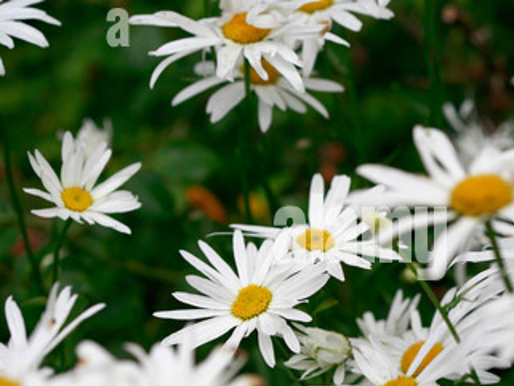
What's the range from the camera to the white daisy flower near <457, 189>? About 16.7 inches.
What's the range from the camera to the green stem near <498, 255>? About 16.2 inches.
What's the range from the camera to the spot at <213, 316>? About 21.1 inches.
